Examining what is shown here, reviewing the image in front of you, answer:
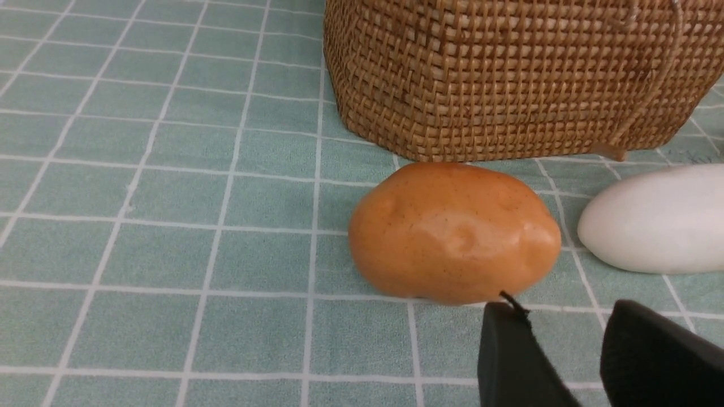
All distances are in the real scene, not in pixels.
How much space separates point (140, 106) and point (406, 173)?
0.628ft

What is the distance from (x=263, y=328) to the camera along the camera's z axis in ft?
0.750

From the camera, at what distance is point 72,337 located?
214 millimetres

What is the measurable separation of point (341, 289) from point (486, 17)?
0.497 ft

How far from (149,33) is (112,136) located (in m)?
0.120

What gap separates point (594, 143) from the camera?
1.093 feet

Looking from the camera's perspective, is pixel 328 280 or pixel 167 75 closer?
pixel 328 280

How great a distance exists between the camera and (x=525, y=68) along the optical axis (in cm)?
27.8

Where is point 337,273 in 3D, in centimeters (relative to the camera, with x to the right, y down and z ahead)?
(-1.5, 3.2, 25.4)

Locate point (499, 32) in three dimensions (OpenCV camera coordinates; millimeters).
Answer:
(67, -90, 260)

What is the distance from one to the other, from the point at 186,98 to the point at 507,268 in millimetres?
236

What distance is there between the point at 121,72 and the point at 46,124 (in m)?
0.066

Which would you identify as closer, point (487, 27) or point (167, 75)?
point (487, 27)

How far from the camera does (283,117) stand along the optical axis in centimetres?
33.4

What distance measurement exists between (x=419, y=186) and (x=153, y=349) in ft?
0.432

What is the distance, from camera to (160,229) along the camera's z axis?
0.259 m

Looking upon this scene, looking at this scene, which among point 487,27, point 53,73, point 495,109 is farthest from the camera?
point 53,73

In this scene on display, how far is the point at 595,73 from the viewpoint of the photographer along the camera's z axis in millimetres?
290

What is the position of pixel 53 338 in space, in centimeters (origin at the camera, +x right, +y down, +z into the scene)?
(-13.0, 5.3, 21.3)

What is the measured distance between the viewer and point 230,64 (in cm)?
36.7

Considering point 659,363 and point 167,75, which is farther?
point 167,75

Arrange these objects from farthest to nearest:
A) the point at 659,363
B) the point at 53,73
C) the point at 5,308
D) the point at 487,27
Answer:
the point at 53,73
the point at 487,27
the point at 5,308
the point at 659,363

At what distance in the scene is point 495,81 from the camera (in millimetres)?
281
